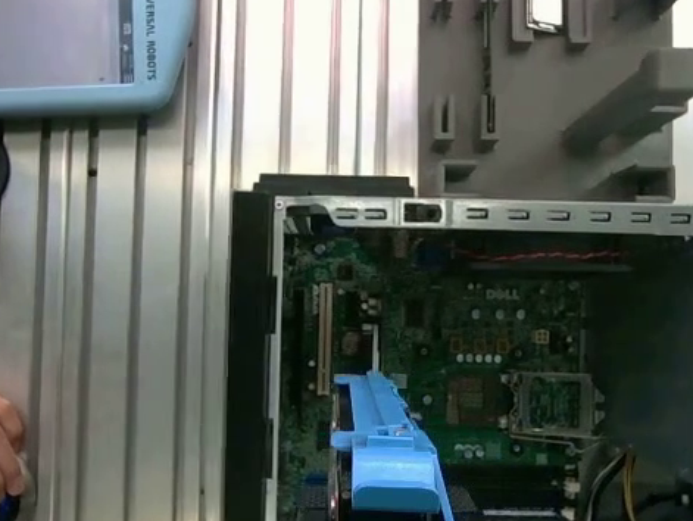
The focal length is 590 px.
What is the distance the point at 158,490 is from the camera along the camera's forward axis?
0.465m

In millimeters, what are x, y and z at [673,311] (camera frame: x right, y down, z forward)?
(196, 31, 349)

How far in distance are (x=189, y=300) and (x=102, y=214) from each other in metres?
0.103

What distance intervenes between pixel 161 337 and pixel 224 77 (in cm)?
22.3

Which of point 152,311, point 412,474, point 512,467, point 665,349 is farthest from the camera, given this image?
point 152,311

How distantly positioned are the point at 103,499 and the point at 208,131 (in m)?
0.315

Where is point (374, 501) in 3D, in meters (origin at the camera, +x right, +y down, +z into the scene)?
(0.006, 0.050, 0.119)

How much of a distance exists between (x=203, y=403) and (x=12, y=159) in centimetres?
25.9

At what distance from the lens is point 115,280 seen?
0.480 m

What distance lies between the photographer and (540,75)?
488 millimetres

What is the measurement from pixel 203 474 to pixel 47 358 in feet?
0.526

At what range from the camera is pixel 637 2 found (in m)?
0.491

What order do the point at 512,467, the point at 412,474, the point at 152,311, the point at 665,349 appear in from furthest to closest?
1. the point at 152,311
2. the point at 512,467
3. the point at 665,349
4. the point at 412,474

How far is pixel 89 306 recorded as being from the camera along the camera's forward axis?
1.582 ft

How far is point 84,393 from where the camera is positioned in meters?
0.474

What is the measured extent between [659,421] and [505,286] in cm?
15.0

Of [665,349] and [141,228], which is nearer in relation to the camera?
[665,349]

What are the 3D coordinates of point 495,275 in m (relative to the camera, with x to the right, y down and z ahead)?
(0.117, 0.012, 0.462)

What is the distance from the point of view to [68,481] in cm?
46.5

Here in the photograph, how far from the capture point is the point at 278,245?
311 mm

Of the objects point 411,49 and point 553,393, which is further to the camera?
point 411,49

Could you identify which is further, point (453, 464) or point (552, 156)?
point (552, 156)

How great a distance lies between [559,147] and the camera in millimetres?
484
